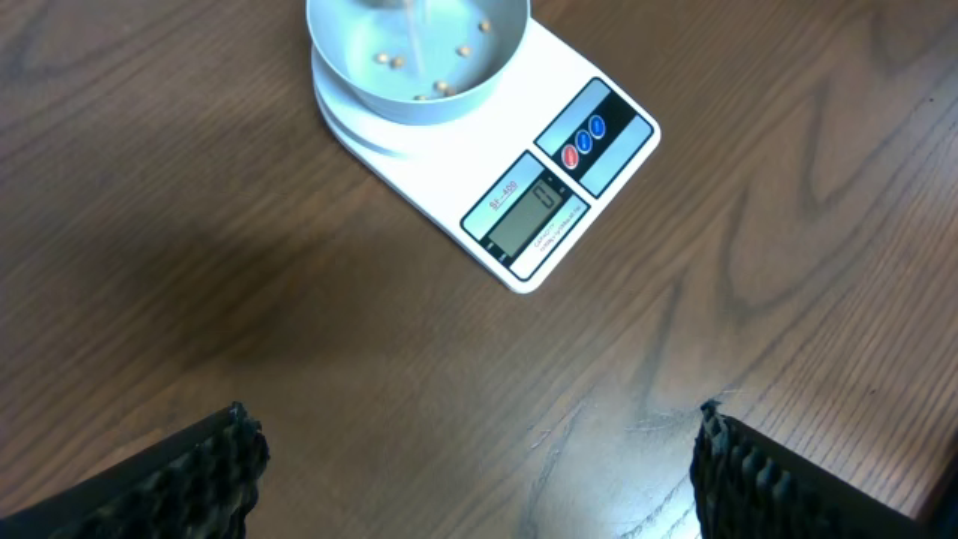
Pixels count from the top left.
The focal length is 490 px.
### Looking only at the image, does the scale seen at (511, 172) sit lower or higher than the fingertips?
In the image, the scale seen at (511, 172) appears higher than the fingertips.

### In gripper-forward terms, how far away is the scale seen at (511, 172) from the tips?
About 9.2 in.

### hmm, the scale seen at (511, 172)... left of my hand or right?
Right, that's it.

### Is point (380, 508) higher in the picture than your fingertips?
No.

